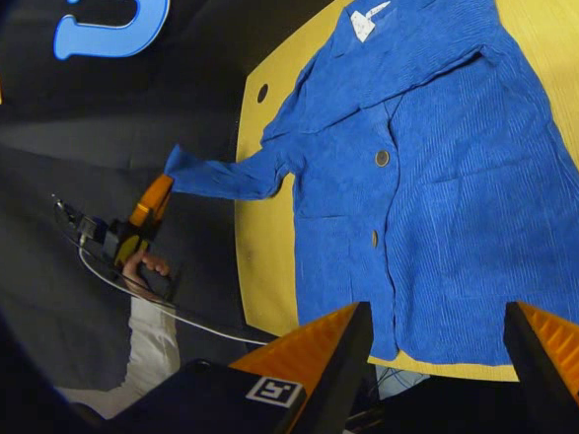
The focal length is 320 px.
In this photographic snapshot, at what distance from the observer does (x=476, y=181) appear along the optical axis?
10.34 inches

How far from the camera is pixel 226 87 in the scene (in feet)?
3.045

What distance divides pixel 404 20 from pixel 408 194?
0.972 ft

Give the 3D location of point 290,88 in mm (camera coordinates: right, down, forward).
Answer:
(-16, -314, 650)

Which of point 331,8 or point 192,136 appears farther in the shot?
point 192,136

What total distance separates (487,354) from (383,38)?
0.499 m

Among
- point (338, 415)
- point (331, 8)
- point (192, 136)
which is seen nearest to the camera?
point (338, 415)

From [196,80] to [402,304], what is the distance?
872 millimetres

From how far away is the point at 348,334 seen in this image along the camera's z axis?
0.121m

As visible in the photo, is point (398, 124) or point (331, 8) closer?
point (398, 124)

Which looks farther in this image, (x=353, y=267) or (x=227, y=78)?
(x=227, y=78)

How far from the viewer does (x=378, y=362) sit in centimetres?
38.5

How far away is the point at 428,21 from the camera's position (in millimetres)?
307

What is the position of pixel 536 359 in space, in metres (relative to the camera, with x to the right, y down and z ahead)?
(0.073, 0.059, 0.072)

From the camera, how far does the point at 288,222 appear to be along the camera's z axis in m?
0.612

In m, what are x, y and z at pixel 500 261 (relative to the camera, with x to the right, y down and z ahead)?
(0.190, 0.053, 0.243)

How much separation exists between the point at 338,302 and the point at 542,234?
0.309 meters

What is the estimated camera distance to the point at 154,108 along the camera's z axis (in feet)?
2.795

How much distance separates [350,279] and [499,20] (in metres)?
0.432

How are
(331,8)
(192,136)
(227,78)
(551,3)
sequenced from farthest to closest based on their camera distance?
(192,136)
(227,78)
(331,8)
(551,3)

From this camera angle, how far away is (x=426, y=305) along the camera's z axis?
0.312 meters

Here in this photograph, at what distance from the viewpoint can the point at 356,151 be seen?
427 millimetres

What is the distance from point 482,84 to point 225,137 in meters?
0.985
